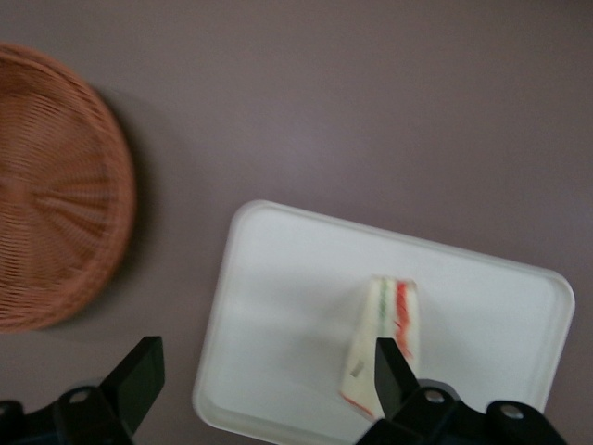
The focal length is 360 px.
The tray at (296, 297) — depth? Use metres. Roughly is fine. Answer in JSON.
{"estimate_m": 0.40}
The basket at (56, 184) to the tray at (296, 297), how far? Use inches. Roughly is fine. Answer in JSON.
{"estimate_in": 12}
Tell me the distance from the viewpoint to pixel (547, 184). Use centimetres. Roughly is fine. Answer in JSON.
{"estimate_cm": 39}
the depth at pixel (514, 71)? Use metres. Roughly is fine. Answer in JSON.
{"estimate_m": 0.38}
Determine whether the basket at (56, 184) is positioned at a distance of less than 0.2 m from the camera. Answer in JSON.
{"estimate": false}
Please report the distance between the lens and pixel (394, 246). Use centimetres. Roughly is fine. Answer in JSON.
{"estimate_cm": 40}
